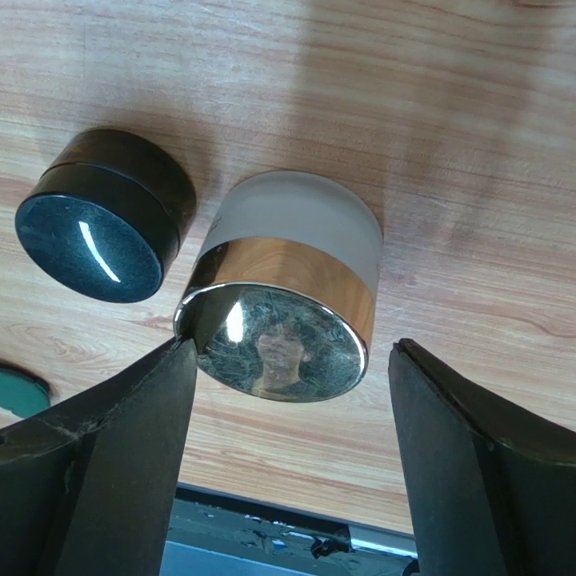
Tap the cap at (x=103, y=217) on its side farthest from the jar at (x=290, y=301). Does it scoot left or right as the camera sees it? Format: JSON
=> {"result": "right"}
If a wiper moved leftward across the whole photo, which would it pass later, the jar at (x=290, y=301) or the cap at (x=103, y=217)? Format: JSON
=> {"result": "the cap"}
